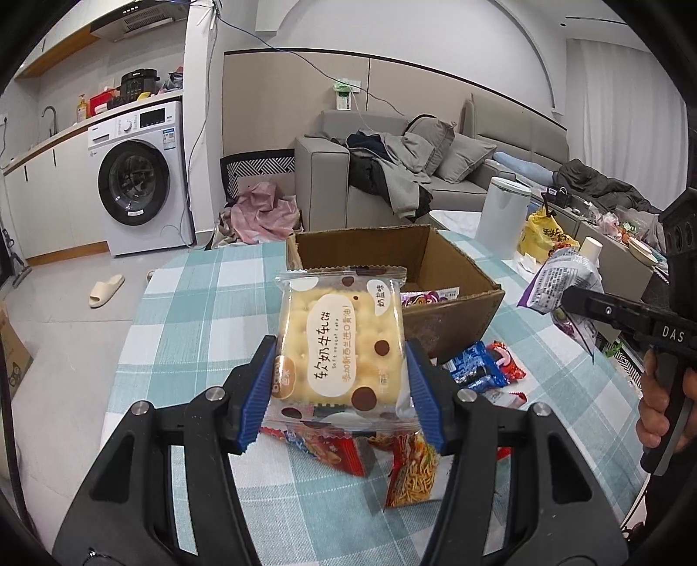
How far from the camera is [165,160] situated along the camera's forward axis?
110.2 centimetres

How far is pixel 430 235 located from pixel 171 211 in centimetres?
145.8

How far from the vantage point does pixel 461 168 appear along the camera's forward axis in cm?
158.7

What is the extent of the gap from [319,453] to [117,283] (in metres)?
1.48

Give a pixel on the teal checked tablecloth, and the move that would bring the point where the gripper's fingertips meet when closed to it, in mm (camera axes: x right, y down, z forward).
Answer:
[191,296], offset (-237, 4, 245)

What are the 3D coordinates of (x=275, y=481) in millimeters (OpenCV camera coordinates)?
(-57, 181, 173)

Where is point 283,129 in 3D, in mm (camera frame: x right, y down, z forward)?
(-425, -1045, 1733)

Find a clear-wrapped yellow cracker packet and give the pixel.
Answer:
[340,348]

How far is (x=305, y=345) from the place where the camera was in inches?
4.54

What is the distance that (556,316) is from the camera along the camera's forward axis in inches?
5.88

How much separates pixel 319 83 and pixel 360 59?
1.260ft

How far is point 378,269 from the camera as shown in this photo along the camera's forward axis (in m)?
0.15

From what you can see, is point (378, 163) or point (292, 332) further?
point (378, 163)

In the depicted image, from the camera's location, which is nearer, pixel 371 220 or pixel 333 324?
pixel 333 324

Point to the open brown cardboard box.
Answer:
(453, 278)

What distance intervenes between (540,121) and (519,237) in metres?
2.71

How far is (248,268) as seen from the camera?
1.487ft

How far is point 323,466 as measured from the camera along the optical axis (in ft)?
0.63

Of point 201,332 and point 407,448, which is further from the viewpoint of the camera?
point 201,332

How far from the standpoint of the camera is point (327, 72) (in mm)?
1561

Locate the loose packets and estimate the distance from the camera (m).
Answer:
(479, 374), 0.227 m
